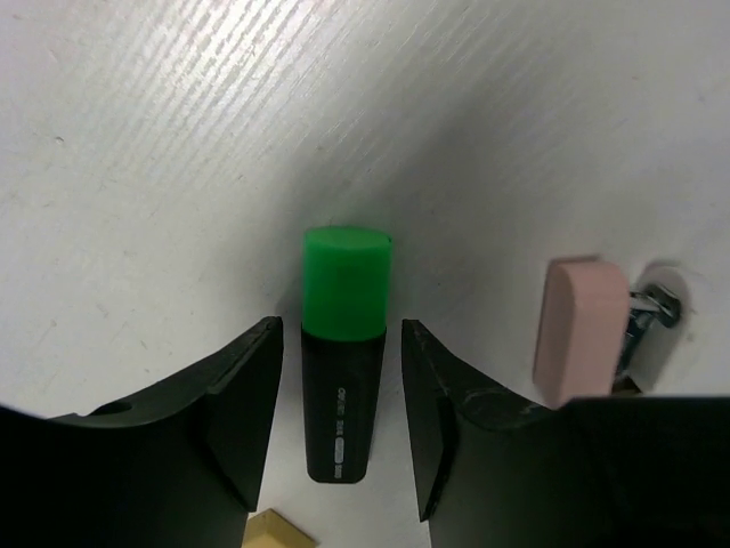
[request] i need the depth for the green marker near (345, 354)
Report lengths in centimeters.
[reply] 14.2
[request] I'd like the distance from the camera to the point at (316, 417). Report lengths in centimeters.
[reply] 15.9
[request] What's the camera depth reading for the point at (665, 216), in centimeters?
[reply] 13.8
[request] Please tell me the depth of the point at (265, 19) as seen from the camera. Report lengths in centimeters.
[reply] 11.3
[request] Judge whether the point at (460, 225) lies more than 20 centimeters away from the camera. Reply YES or NO.
[reply] NO.
